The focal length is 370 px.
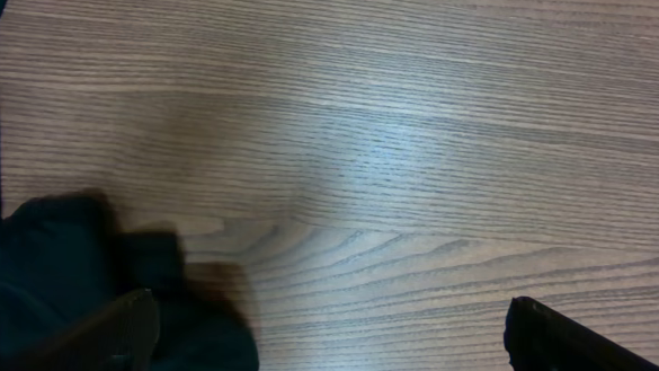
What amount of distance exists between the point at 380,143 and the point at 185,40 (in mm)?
155

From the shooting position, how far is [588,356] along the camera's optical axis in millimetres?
66

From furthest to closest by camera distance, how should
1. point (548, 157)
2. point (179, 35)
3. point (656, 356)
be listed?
point (656, 356) > point (548, 157) > point (179, 35)

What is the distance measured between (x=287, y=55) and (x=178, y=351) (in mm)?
217

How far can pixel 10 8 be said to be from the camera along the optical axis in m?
0.238

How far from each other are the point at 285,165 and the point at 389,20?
128mm

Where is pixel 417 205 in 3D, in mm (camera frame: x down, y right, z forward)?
(15, 67, 279)

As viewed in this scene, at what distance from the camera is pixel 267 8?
25.3 cm

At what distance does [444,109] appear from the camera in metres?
0.272

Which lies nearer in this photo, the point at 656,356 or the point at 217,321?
the point at 217,321

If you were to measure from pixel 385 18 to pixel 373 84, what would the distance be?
4.7 centimetres

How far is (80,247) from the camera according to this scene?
228mm

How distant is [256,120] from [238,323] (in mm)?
151

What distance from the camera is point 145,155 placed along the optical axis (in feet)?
0.840

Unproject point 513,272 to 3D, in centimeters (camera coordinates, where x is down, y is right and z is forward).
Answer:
(7.0, 14.8, 29.3)

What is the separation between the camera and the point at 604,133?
0.941ft

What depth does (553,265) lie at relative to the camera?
295 mm

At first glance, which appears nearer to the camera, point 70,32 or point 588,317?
point 70,32

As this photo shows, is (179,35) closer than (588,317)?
Yes

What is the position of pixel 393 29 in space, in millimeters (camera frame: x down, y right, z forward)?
(-113, 47, 262)

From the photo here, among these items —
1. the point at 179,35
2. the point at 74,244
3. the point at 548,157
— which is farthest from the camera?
the point at 548,157

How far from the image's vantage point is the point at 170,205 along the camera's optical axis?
0.262 metres

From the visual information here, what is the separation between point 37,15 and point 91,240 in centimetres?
15.4
